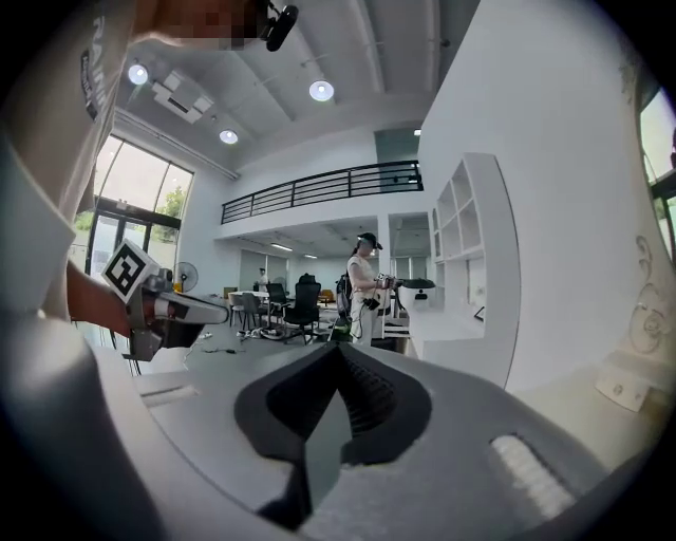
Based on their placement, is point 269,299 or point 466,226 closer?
point 466,226

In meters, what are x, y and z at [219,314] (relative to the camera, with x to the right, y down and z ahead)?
(-0.179, 0.077, 0.201)

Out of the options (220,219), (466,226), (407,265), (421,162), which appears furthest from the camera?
(407,265)

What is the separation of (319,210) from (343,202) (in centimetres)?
58.6

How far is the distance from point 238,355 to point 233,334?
0.971m

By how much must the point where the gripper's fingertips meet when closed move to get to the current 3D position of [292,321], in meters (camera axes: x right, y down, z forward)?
(-0.742, 0.903, 2.342)

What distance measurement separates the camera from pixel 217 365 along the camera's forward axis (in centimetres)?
145.1

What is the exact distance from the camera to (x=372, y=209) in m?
3.134

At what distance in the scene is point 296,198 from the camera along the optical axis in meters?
3.815

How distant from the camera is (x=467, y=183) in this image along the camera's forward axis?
95.4 cm

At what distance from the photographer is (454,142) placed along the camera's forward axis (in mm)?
1183

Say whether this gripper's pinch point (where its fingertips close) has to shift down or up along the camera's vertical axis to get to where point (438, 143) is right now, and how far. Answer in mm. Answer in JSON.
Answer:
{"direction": "up", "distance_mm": 1631}

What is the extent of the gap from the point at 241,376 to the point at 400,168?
4.569 metres

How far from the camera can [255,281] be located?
18.220 feet

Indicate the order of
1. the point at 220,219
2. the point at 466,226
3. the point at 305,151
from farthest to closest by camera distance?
the point at 220,219 > the point at 305,151 > the point at 466,226

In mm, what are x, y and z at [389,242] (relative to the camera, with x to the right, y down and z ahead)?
(980, -394, 2964)

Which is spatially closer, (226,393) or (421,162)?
(226,393)

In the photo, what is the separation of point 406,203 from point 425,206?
38.0 cm

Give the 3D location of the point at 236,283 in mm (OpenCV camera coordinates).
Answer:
(-3668, 747, 5140)

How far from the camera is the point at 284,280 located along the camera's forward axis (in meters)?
6.067

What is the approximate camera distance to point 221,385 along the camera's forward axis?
43.65 inches

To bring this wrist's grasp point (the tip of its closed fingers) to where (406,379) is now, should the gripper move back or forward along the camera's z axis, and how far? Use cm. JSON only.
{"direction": "back", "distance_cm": 4.5}

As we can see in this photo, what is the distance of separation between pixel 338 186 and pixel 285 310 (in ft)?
9.592

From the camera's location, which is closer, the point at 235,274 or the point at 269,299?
the point at 269,299

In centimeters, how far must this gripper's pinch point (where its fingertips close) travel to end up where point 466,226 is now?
131.3

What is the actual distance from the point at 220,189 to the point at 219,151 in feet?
4.342

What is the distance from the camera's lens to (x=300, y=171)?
3887mm
